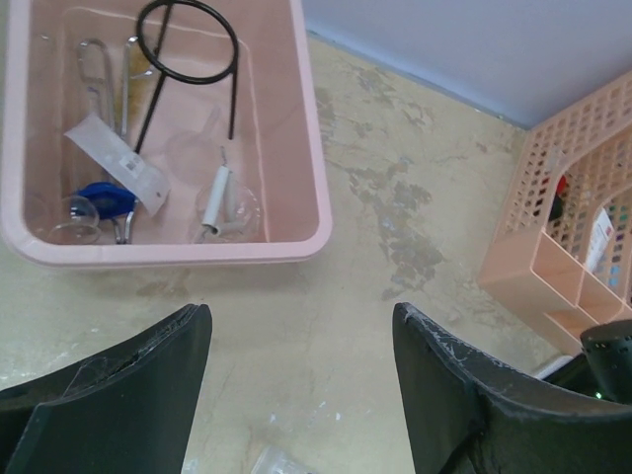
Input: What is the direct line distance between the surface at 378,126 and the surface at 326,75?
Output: 9.7 cm
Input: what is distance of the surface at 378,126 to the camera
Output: 57.5 cm
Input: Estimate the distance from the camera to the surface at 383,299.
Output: 50.1 cm
